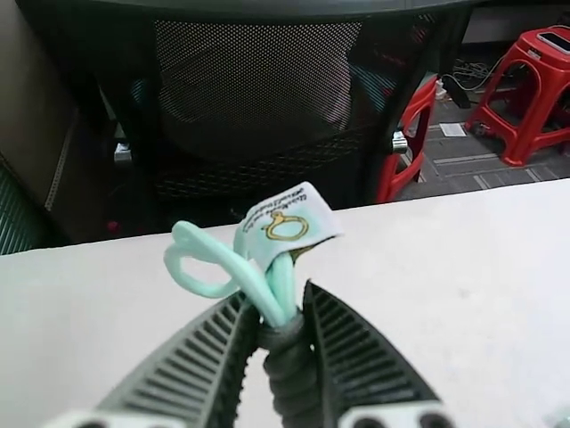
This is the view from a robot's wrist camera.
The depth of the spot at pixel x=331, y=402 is 0.091 m.
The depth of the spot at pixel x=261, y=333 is 0.124 m.
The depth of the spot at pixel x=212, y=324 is 0.105 m.
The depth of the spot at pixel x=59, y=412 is 0.305 m.
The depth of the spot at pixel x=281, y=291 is 0.124 m.
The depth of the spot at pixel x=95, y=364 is 0.327 m.
